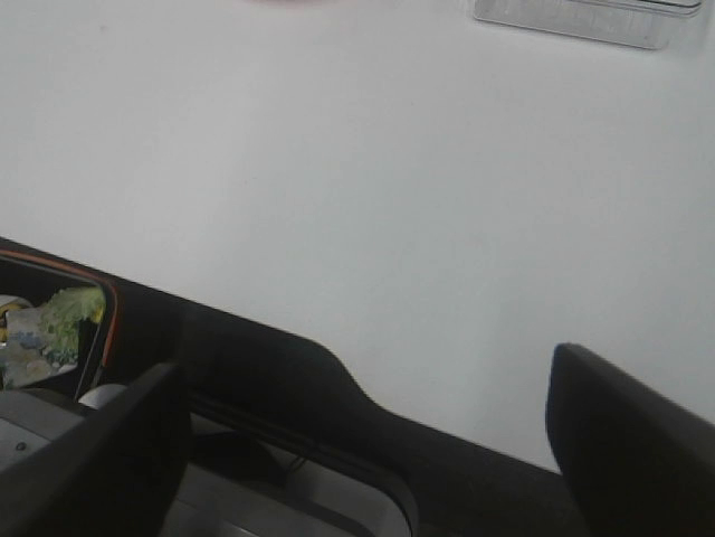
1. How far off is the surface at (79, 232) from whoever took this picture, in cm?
Approximately 39.8 cm
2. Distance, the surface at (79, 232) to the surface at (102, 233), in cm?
Approximately 1.8 cm
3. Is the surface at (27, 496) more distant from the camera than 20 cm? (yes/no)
No
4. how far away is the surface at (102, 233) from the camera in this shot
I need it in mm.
Approximately 394 mm
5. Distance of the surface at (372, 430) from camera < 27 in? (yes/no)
Yes
